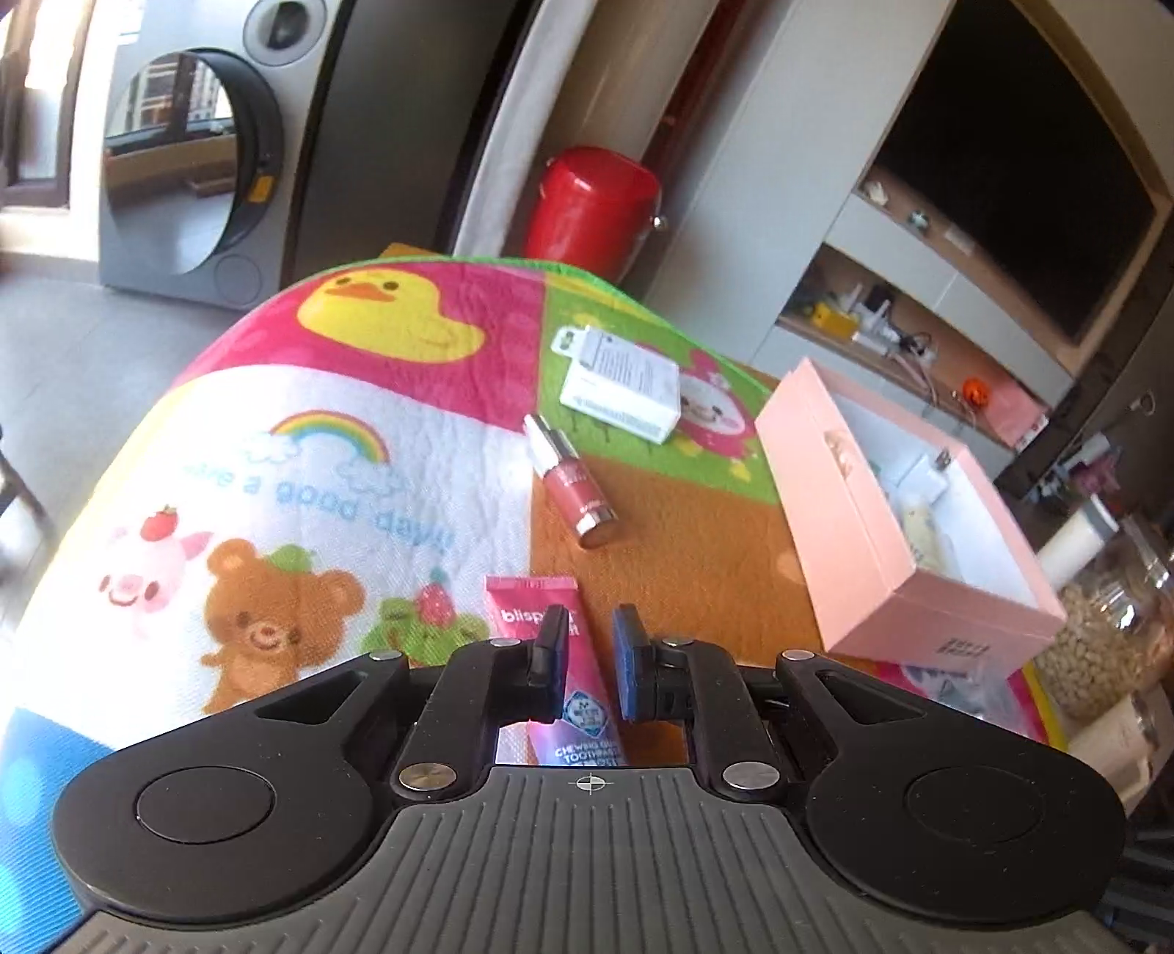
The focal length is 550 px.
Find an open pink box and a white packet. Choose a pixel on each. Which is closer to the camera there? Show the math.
Open pink box: at (874, 558), depth ≈ 23.9 cm
White packet: at (624, 382), depth ≈ 31.2 cm
Depths: 23.9 < 31.2
Closer: open pink box
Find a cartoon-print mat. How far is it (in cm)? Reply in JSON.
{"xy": [309, 470], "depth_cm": 20.3}
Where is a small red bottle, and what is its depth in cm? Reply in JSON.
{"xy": [577, 481], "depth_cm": 24.2}
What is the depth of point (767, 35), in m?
1.103
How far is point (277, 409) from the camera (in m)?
0.220
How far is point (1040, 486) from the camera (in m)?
2.424
